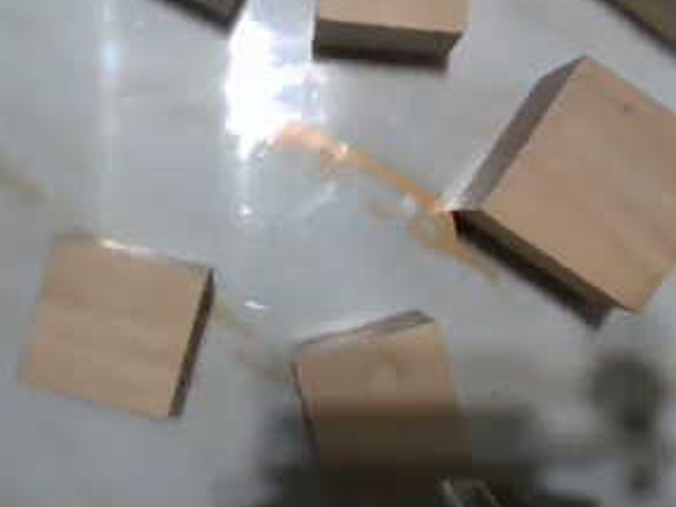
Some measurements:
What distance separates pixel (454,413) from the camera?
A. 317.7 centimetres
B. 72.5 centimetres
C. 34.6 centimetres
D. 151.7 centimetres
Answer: C.
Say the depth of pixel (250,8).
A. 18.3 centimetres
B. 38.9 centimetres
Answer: B.
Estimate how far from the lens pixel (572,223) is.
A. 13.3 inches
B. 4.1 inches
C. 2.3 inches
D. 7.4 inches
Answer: A.
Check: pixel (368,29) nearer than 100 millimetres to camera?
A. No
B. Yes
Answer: A.
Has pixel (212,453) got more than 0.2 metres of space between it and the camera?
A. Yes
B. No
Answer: A.
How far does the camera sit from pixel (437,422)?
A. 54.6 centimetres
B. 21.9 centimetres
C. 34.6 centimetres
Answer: C.
